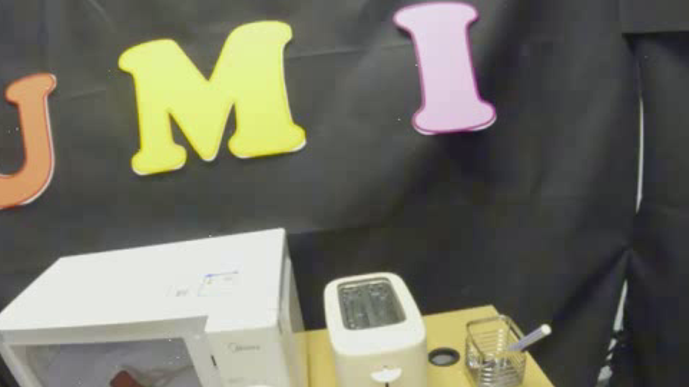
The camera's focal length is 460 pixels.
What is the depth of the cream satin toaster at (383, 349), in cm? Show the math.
Actual span ≈ 11.7 cm
Edges: (335, 358), (426, 341)
Apparent span = sqrt((426 - 335)^2 + (358 - 341)^2) = 93 px
Distance from the camera = focal length * actual span / apparent span = 460 * 11.7 / 93 = 57.9 cm
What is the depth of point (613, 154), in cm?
86.1
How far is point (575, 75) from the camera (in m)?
0.814
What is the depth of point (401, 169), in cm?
87.6
